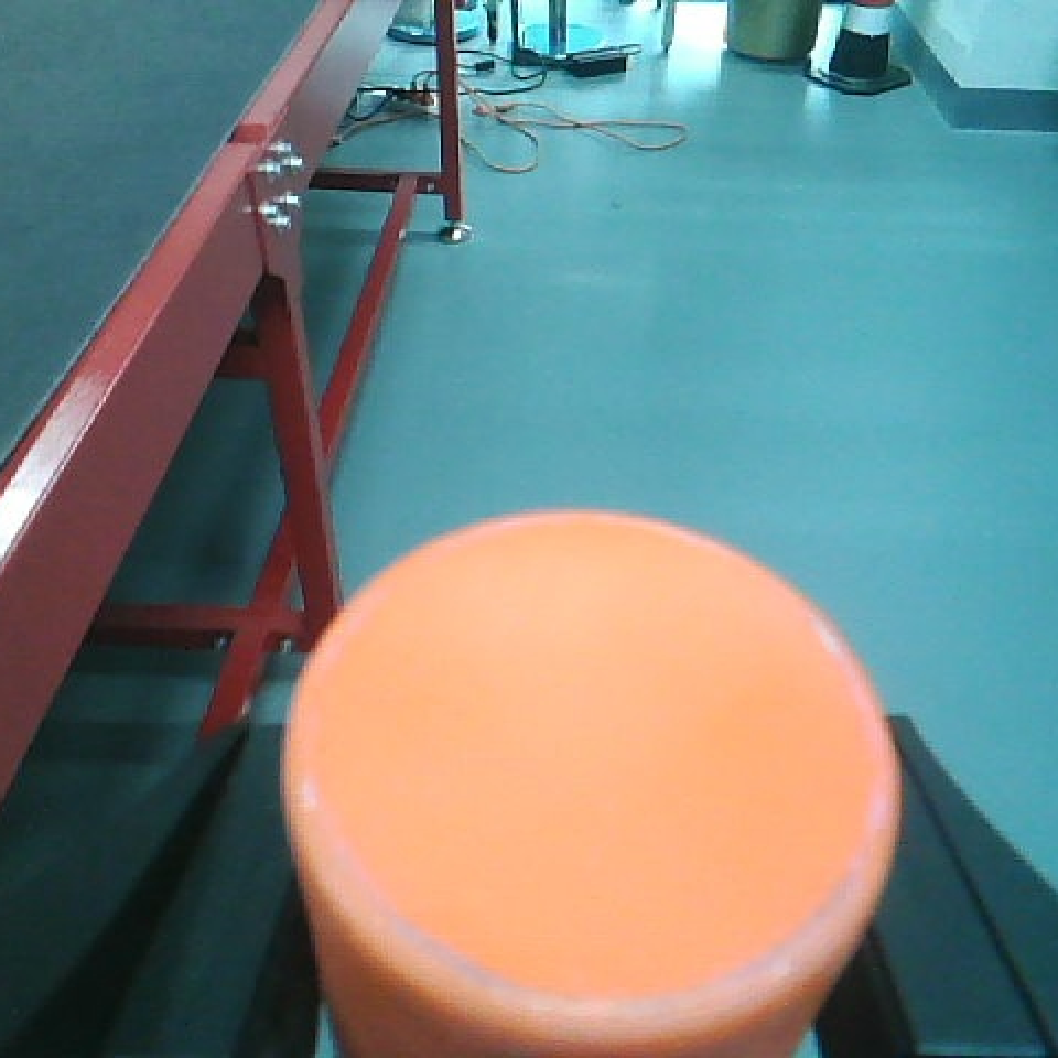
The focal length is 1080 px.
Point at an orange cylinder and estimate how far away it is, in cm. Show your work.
Position in the image: (591, 761)
Opposite edges: (283, 784), (900, 784)
Size in pixels = 900 - 283 = 617 px
True size ~ 4.8 cm
Distance = focal length * true size / size in pixels = 1080 * 4.8 / 617 = 8.4 cm
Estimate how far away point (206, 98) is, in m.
0.900
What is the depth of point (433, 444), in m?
1.931
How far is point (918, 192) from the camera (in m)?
2.867
